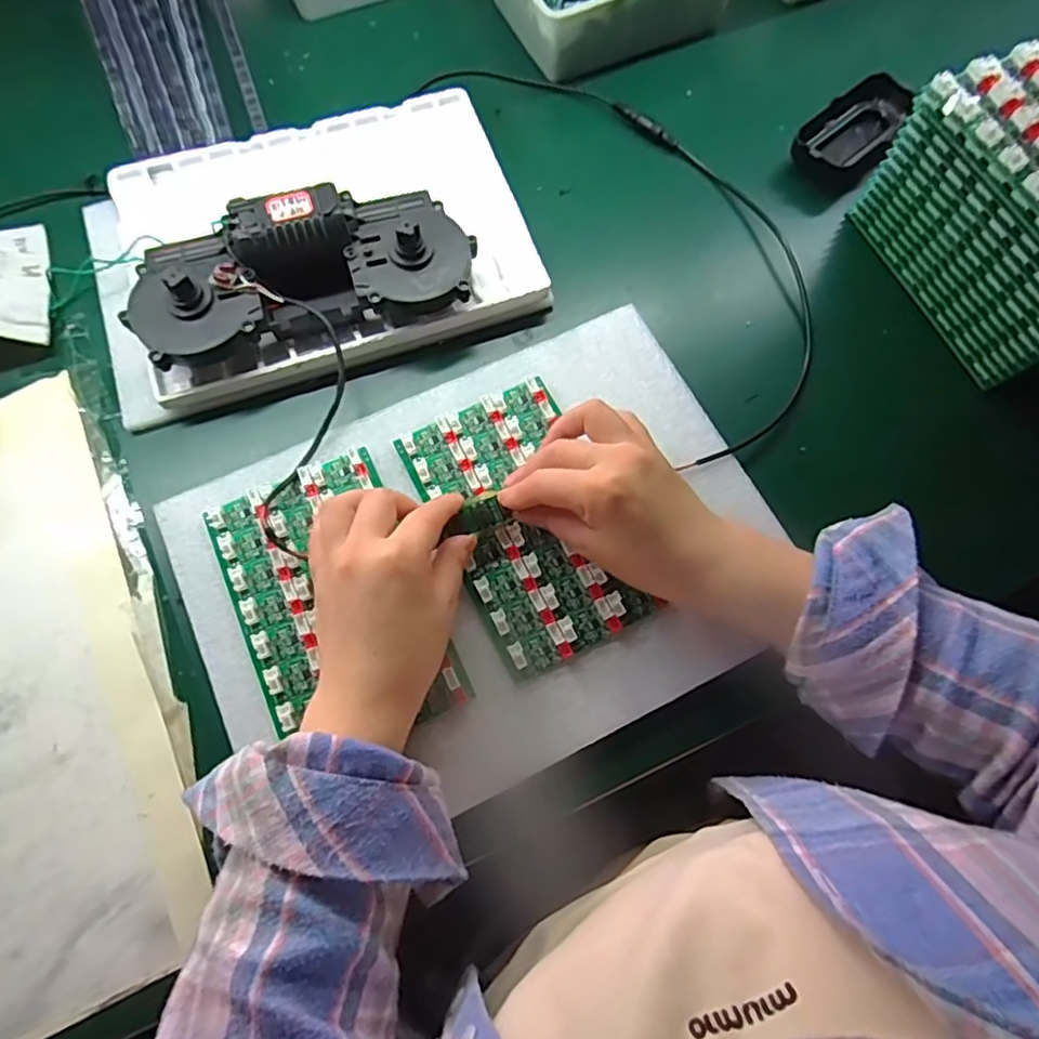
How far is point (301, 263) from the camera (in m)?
0.404
